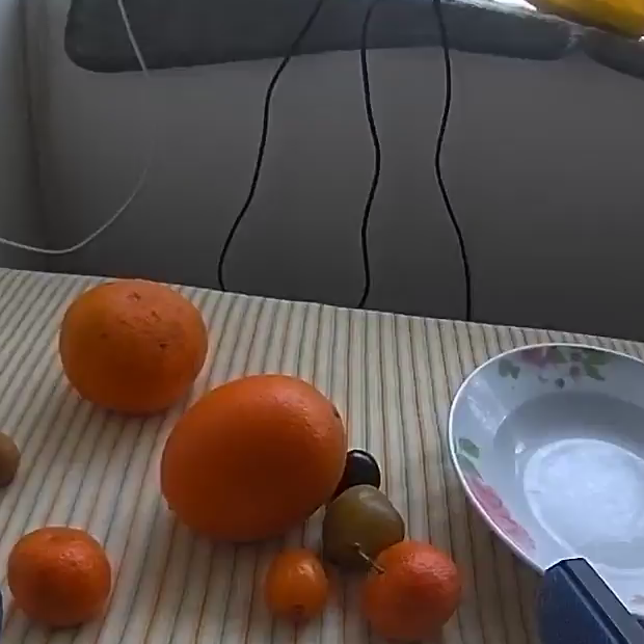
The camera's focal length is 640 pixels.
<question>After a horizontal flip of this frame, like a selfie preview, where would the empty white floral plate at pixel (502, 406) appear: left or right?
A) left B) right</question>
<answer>A</answer>
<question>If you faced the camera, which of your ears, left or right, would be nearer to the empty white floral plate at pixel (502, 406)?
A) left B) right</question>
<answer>A</answer>
